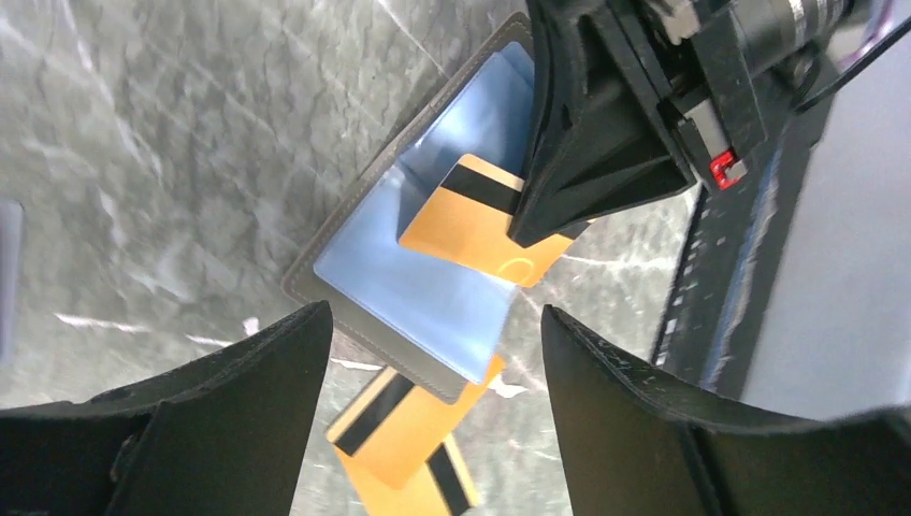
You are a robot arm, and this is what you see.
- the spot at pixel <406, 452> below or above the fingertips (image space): below
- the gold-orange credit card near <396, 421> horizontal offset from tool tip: left by 2.2 centimeters
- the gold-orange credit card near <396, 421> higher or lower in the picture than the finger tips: lower
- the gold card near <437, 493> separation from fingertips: 14.2 centimeters
